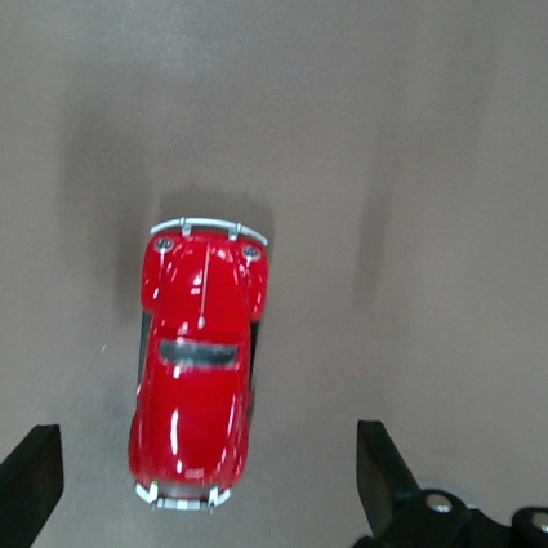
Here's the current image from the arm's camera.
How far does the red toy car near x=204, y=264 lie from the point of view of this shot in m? 0.166
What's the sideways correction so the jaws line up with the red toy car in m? left 0.003
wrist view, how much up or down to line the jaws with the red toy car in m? up 0.055
